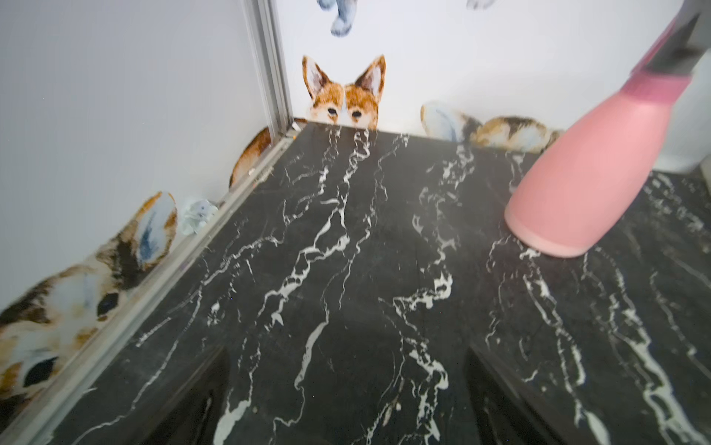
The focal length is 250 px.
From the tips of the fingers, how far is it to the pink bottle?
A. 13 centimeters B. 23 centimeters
B
